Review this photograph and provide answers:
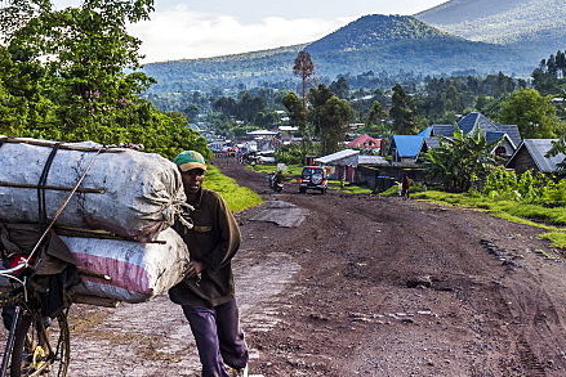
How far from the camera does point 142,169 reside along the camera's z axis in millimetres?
3952

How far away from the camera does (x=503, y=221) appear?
802 inches

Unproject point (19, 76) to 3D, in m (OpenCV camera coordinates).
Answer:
(-6.37, -2.79, 16.39)

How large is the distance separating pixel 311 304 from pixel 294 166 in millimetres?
70759

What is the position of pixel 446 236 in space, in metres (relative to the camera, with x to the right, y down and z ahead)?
(4.15, 1.20, 15.60)

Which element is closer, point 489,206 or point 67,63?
point 67,63

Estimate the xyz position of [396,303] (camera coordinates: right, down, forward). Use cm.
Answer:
(155, 154, 845)

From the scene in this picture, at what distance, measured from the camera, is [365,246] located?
13622 mm

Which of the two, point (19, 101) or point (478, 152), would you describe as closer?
point (19, 101)

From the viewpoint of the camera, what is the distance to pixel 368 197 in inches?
1409

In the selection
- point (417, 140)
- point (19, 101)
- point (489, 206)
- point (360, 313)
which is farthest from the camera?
point (417, 140)

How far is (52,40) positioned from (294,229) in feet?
27.2

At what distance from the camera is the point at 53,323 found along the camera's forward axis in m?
5.61

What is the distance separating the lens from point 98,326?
7.04 m

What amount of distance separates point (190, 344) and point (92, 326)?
4.24 ft

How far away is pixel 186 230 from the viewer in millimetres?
4787

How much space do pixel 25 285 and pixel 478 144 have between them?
3695cm

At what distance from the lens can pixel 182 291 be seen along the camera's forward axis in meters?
4.79

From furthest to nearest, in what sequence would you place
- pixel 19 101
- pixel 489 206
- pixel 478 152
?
pixel 478 152 > pixel 489 206 > pixel 19 101

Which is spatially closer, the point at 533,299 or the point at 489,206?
the point at 533,299

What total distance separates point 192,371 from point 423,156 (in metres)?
42.7

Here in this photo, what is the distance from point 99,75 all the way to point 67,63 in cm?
84

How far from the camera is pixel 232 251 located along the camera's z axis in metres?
4.75
